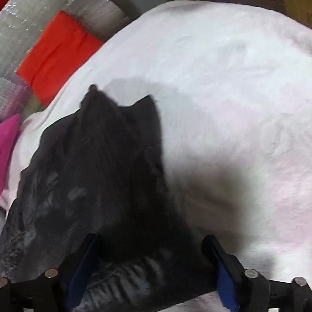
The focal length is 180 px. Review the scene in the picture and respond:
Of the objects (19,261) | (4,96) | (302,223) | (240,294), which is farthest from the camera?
(4,96)

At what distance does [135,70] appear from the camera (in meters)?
0.304

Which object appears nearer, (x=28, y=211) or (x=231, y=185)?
(x=231, y=185)

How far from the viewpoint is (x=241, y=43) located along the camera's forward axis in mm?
188

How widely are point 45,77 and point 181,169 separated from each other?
0.825 meters

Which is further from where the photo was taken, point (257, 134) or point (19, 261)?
point (19, 261)

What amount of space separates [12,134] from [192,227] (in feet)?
2.408

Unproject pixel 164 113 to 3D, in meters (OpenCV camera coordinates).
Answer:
(0.010, -0.049, 0.209)

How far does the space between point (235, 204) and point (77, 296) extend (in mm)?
115

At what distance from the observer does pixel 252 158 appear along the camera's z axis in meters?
0.128

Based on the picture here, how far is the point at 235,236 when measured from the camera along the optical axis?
109 millimetres

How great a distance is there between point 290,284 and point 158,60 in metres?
0.314

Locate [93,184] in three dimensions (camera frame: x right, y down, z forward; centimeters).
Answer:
(-5.0, 2.2, 14.1)

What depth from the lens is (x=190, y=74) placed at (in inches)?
8.45

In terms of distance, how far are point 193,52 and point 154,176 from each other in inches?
8.16

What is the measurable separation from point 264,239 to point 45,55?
38.12 inches

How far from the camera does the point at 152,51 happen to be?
305mm

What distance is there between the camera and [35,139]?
58.8 cm

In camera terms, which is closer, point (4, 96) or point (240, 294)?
point (240, 294)

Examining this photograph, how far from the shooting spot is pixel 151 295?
81 mm

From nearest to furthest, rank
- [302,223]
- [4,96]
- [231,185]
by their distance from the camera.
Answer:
[302,223] < [231,185] < [4,96]

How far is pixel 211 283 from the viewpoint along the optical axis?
0.078 metres

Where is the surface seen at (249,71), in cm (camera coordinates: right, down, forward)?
(9.9, -9.5, 16.4)
